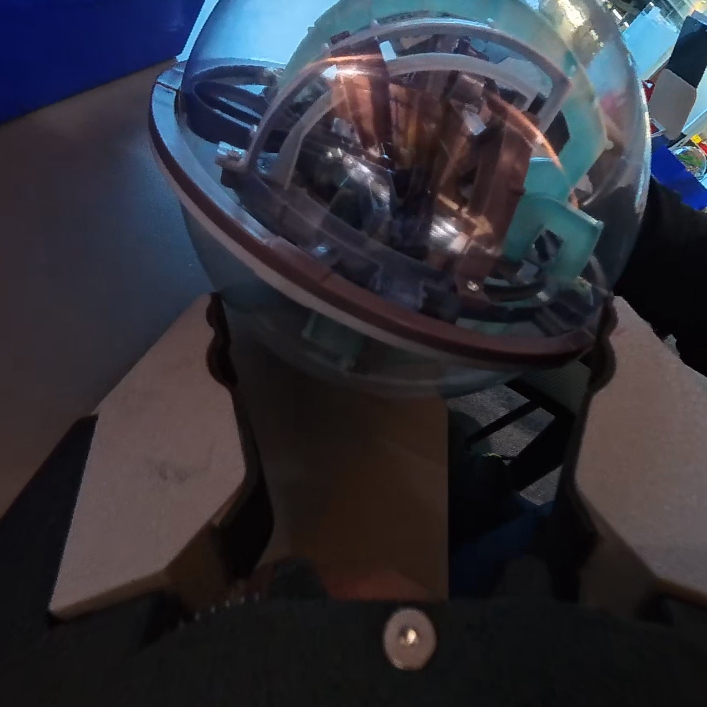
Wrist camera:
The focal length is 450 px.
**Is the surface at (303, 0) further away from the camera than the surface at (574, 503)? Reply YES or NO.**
YES

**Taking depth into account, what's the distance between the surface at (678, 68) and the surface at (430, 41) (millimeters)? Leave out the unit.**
2672

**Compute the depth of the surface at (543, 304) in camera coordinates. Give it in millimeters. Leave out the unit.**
102

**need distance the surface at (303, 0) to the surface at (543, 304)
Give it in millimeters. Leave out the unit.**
92

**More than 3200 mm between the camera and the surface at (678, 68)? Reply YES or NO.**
NO

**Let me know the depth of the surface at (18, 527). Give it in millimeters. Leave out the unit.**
74

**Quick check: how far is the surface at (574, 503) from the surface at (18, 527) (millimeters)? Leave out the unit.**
82

